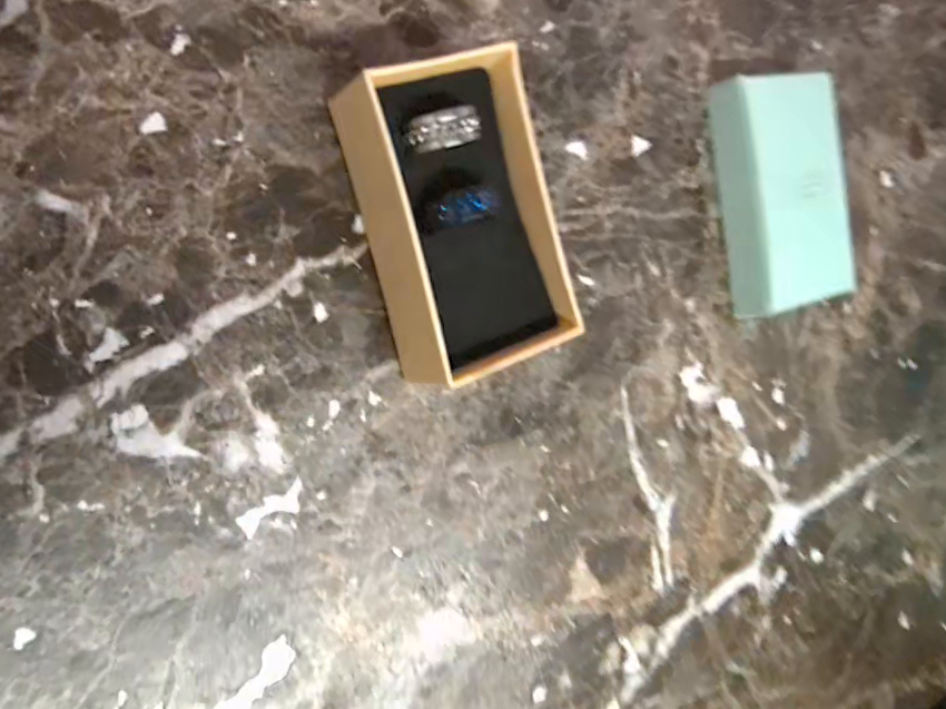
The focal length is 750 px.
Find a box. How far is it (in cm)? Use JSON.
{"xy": [472, 284], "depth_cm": 20.6}
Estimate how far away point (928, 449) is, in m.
0.35
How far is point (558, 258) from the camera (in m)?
0.21
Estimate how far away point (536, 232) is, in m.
0.21
